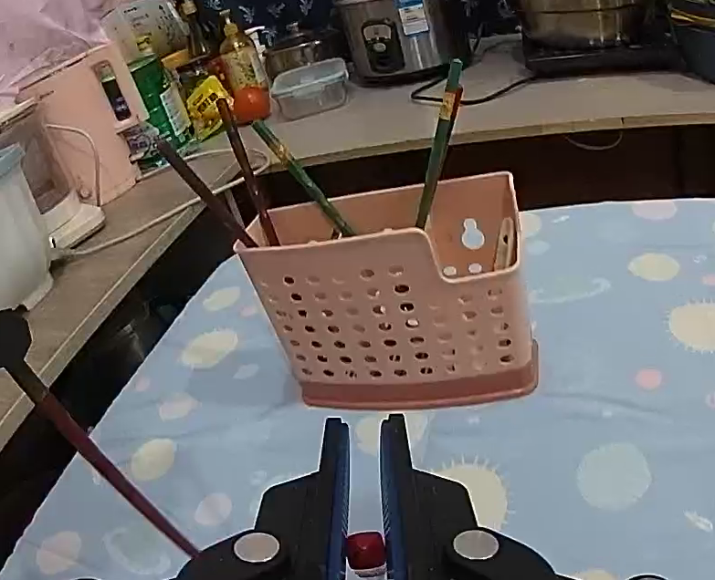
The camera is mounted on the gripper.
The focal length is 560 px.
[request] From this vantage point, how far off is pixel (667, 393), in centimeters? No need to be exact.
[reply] 34
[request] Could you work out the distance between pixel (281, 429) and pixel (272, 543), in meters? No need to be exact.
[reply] 0.36
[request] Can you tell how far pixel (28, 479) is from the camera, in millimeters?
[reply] 725
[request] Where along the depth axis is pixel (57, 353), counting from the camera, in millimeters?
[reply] 500
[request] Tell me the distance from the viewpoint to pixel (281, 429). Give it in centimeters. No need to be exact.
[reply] 43
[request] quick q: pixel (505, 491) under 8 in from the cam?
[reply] no
